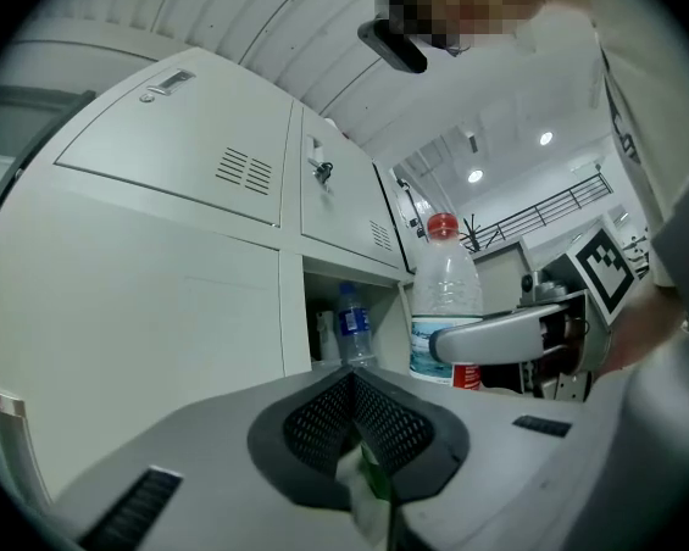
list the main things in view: lockers, bottles, gripper jaws, fiducial marker, railing, ceiling lights
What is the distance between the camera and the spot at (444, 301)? About 138 millimeters from the camera.
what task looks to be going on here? looks like handling bottles at a locker
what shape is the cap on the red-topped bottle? It's a short, round cylinder.
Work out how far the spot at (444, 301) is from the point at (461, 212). Straight line: 6458 millimeters.
